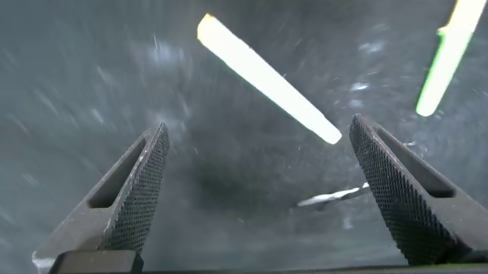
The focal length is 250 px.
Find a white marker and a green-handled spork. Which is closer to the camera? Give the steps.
White marker: pixel (227, 46), depth ~ 17.5 cm
Green-handled spork: pixel (454, 33), depth ~ 21.2 cm
Depths: 17.5 < 21.2
Closer: white marker
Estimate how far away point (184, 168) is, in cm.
21.3
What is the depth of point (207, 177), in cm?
22.1
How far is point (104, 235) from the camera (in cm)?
6.6
